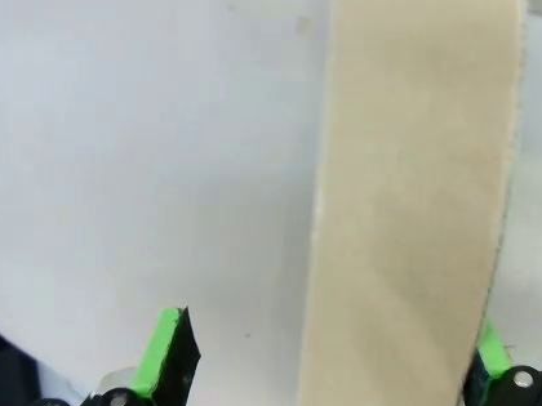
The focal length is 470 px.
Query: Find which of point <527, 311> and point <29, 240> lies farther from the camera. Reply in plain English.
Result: Probably point <29, 240>.
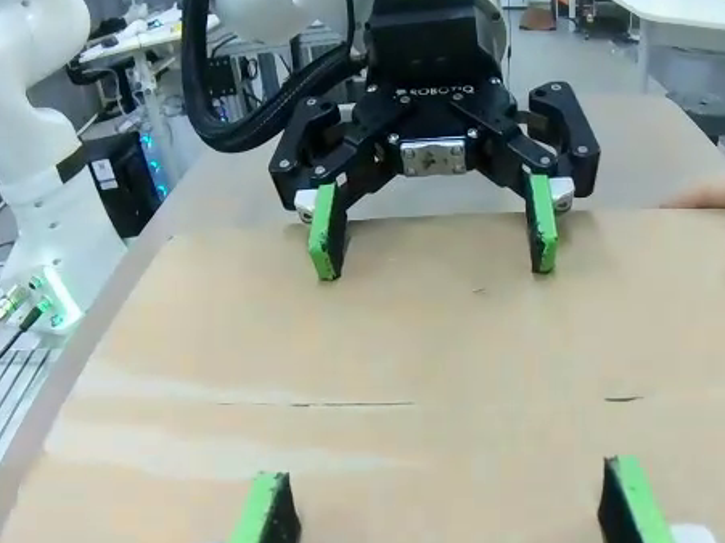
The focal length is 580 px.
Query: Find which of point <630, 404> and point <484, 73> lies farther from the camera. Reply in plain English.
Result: Probably point <484, 73>.
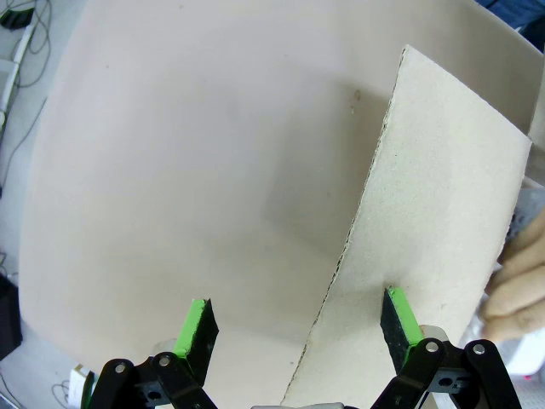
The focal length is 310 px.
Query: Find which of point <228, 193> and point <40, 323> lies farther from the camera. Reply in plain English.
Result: Probably point <40, 323>.
